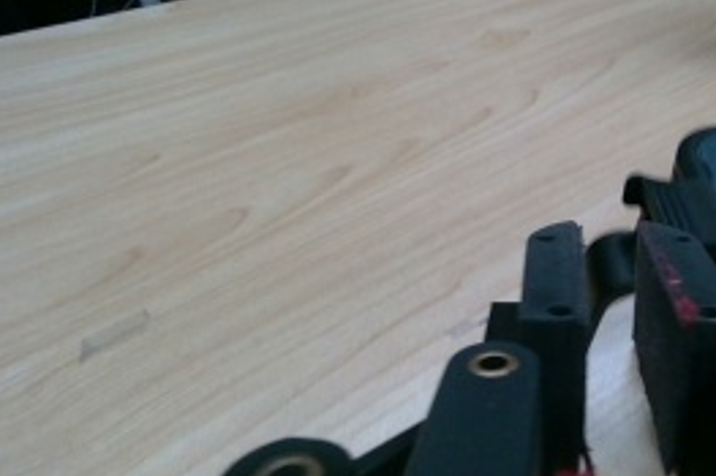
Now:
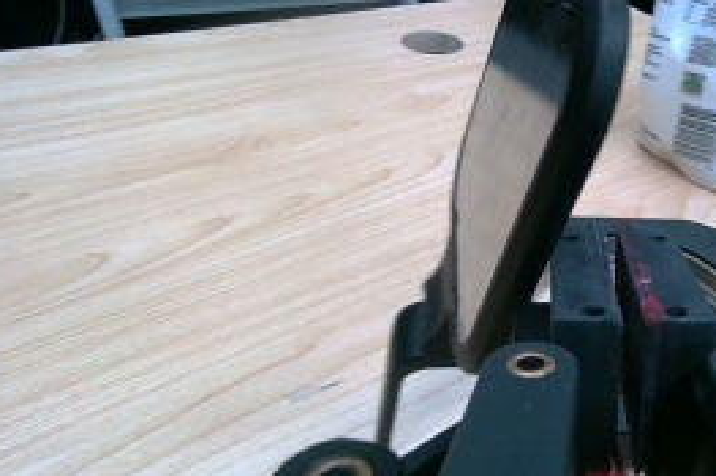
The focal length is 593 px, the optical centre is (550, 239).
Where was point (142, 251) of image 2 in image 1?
[277, 204]
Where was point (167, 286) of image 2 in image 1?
[309, 236]
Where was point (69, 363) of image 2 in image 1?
[242, 311]
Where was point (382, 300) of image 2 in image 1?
[513, 237]
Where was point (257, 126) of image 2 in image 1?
[350, 74]
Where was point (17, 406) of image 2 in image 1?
[210, 352]
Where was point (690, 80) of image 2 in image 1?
out of view
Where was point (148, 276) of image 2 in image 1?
[289, 226]
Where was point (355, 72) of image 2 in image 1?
[430, 12]
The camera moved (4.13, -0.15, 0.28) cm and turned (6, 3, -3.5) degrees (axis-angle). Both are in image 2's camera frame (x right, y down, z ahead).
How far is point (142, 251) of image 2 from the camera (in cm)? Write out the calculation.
Match in image 1: (277, 204)
Lens distortion: small
Without the rotation = (277, 204) rotated by (-6, -3, 3.5) degrees = (240, 248)
Shift in x = 240 - 142 = 98 px
Pixels from centre = 240 - 550 = -310 px
Depth = (focal length × move right - pixels from centre × move ahead) / shift = (593 × 4.13 - (-310) × 0.28) / 98 = (2449.09 - (-86.8)) / 98 = 2535.89 / 98 = 25.9 cm
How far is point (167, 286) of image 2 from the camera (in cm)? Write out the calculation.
Match in image 1: (309, 236)
Lens distortion: small
Without the rotation = (309, 236) rotated by (-6, -3, 3.5) degrees = (270, 283)
Shift in x = 270 - 167 = 103 px
Pixels from centre = 270 - 550 = -280 px
Depth = (focal length × move right - pixels from centre × move ahead) / shift = (593 × 4.13 - (-280) × 0.28) / 103 = (2449.09 - (-78.4)) / 103 = 2527.49 / 103 = 24.5 cm
